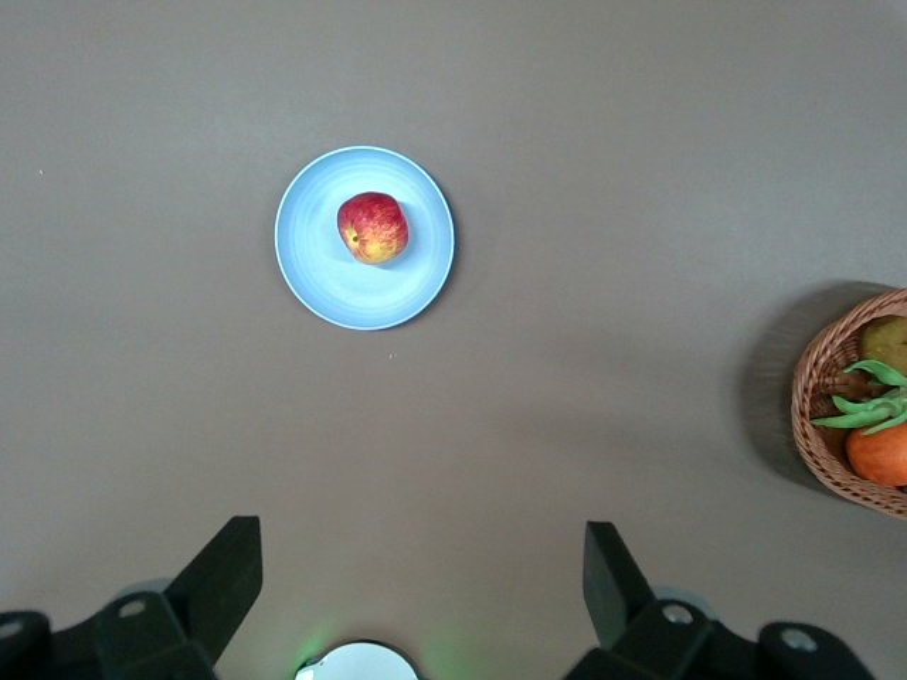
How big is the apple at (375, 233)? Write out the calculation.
Physical span: about 7.0 cm
Endpoints: (357, 196), (389, 259)
Apparent span = sqrt((389 - 357)^2 + (259 - 196)^2) = 71 px
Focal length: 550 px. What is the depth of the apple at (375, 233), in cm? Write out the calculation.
Distance from the camera = focal length * physical span / apparent span = 550 * 7.0 / 71 = 54.2 cm
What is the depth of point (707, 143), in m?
0.59
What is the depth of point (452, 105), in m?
0.60
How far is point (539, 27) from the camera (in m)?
0.58
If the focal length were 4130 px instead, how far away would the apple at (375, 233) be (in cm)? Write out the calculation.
Distance from the camera = focal length * physical span / apparent span = 4130 * 7.0 / 71 = 407.2 cm
